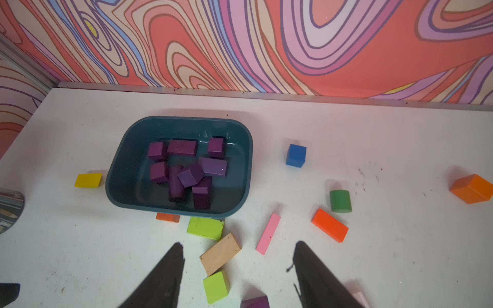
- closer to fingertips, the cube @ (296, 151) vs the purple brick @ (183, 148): the cube
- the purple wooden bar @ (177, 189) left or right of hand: left
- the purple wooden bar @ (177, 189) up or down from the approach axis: down
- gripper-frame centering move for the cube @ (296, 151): right by 10.8 cm and down by 5.3 cm
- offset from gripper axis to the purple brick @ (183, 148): left by 11.7 cm and down by 6.5 cm
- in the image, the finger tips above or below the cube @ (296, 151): below
